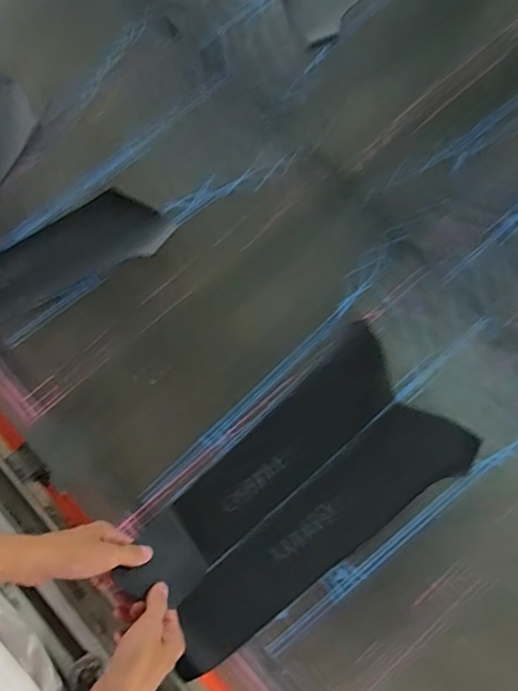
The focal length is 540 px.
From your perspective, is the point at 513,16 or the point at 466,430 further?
the point at 513,16

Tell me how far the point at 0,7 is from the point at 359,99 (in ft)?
1.802

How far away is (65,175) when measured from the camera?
29.28 inches

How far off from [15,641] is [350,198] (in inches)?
26.77

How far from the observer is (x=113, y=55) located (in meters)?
0.824

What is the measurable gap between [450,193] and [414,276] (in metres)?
0.137

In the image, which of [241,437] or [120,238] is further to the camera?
[120,238]

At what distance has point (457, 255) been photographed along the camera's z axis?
78.4 cm

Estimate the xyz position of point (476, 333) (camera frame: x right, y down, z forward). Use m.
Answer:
(0.275, -0.010, 0.742)

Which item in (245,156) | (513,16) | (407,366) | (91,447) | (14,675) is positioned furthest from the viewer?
(513,16)

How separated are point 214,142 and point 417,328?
14.94 inches

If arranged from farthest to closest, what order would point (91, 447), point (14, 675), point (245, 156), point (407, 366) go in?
1. point (245, 156)
2. point (407, 366)
3. point (91, 447)
4. point (14, 675)

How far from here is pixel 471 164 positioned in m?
0.830

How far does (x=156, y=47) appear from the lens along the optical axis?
83.8 cm

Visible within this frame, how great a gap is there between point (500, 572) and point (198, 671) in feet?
1.201

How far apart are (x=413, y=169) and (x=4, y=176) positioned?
568 mm

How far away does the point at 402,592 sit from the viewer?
2.032ft

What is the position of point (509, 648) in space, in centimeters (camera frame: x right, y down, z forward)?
(27.5, 33.9, 60.3)

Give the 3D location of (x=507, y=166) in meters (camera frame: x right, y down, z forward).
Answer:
(0.337, -0.240, 0.830)

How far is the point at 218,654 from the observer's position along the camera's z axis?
0.573 m

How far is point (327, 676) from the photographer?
1.910ft

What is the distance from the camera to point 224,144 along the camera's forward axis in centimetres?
79.2

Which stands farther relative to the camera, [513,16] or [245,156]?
[513,16]
